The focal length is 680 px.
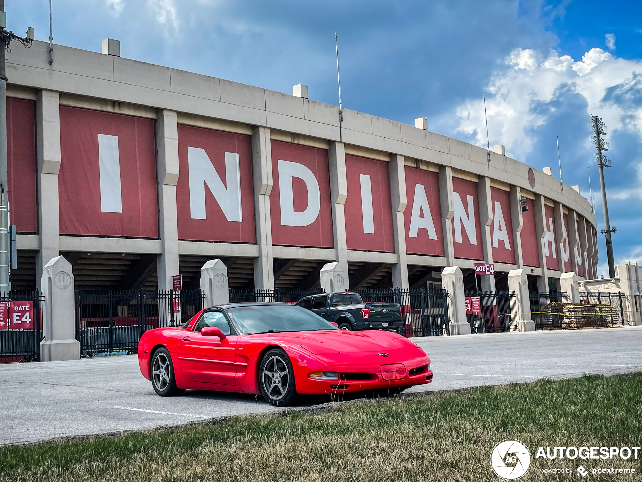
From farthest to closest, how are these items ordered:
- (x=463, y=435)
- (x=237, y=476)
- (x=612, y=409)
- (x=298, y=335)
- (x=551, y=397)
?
1. (x=298, y=335)
2. (x=551, y=397)
3. (x=612, y=409)
4. (x=463, y=435)
5. (x=237, y=476)

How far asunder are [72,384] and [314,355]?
5.74m

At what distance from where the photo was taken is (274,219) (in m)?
37.6

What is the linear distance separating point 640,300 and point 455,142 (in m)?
21.6

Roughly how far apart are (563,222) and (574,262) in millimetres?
4455

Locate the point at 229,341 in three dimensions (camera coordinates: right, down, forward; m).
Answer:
(-1.11, 1.22, 8.29)

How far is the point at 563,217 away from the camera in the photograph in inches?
2554

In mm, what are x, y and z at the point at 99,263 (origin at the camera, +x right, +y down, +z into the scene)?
(-11515, 1168, 35406)

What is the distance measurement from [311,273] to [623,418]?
38345mm

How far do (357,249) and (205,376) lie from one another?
33.0 m

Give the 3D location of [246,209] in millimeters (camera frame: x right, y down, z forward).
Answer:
(-3991, -1700, 36688)

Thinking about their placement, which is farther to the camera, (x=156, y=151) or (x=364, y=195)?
(x=364, y=195)

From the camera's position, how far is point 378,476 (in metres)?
3.69

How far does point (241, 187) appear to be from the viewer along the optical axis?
3672 cm

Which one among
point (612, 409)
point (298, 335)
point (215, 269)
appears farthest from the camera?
point (215, 269)

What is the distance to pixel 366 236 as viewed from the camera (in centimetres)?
4194

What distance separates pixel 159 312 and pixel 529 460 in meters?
27.2

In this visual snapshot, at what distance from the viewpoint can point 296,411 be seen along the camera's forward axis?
6.41 meters

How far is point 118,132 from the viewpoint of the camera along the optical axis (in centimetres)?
3297

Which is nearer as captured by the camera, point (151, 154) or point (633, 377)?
point (633, 377)

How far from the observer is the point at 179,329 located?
9320 mm

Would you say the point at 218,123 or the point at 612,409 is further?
the point at 218,123

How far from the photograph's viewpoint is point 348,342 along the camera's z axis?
7750mm
